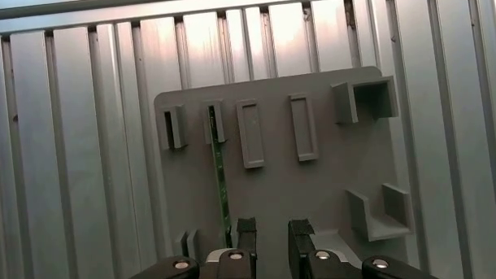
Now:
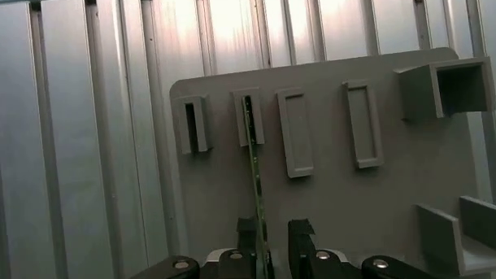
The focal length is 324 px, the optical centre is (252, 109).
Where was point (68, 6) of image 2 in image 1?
[75, 35]
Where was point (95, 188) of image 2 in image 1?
[96, 176]
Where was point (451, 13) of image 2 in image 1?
[378, 37]
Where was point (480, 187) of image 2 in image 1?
[398, 175]
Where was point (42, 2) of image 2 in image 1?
[54, 31]
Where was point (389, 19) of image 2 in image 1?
[328, 42]
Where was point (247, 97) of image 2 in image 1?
[211, 106]
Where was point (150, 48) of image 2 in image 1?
[139, 66]
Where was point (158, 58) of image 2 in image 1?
[145, 74]
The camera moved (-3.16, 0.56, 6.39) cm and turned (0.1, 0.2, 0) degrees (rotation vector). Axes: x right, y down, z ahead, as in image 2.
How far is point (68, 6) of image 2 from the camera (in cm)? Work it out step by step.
Match in image 1: (75, 35)
Lens distortion: small
Without the rotation = (75, 35) rotated by (-0.1, -0.2, 0) degrees = (74, 35)
Shift in y = 35 - 6 = 29 px
Pixels from centre = 35 - 109 = -74 px
Depth = (focal length × move down - pixels from centre × move ahead) / shift = (324 × 0.56 - (-74) × 6.39) / 29 = (181.44 - (-472.86)) / 29 = 654.3 / 29 = 22.6 cm
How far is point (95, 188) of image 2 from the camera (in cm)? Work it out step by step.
Match in image 1: (96, 176)
Lens distortion: small
Without the rotation = (96, 176) rotated by (-0.1, -0.2, 0) degrees = (95, 177)
Shift in y = 177 - 188 = -11 px
Pixels from centre = 177 - 109 = 68 px
Depth = (focal length × move down - pixels from centre × move ahead) / shift = (324 × 0.56 - 68 × 6.39) / (-11) = (181.44 - 434.52) / (-11) = -253.08 / (-11) = 23.0 cm
